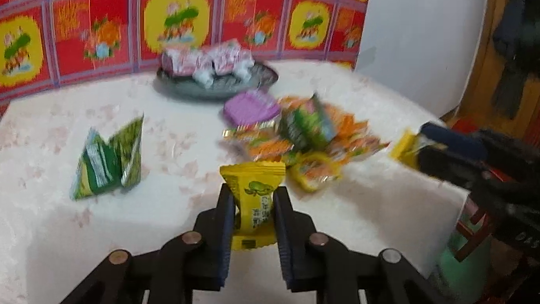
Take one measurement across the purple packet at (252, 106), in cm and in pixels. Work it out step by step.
Actual span ≈ 5.4 cm
Endpoints: (224, 113), (275, 101)
Span in the image = √((275 − 224)² + (113 − 101)²) = 52 px
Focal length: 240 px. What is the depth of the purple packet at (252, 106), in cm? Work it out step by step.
Distance from the camera = focal length × actual span / span in the image = 240 × 5.4 / 52 = 24.9 cm
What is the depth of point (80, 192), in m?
0.135
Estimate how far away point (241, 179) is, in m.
0.113
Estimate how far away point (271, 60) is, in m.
0.498
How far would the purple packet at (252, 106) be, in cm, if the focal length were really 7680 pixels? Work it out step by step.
Distance from the camera = focal length × actual span / span in the image = 7680 × 5.4 / 52 = 797.5 cm
